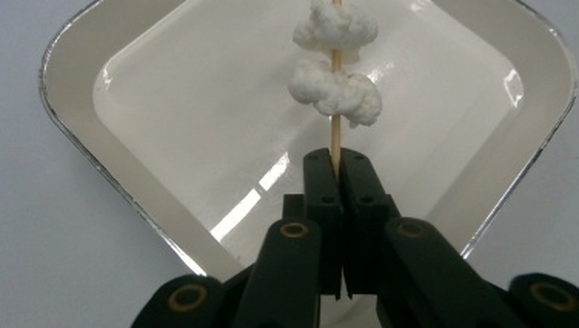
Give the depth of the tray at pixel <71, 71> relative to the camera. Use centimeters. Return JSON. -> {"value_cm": 12.0}
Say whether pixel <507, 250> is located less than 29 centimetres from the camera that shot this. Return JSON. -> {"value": true}
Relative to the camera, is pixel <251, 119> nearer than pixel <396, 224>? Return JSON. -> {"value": false}
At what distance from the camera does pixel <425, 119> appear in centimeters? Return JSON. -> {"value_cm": 12.8}
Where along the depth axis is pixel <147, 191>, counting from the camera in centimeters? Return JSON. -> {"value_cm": 11.1}
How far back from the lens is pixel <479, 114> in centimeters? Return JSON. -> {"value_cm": 13.0}
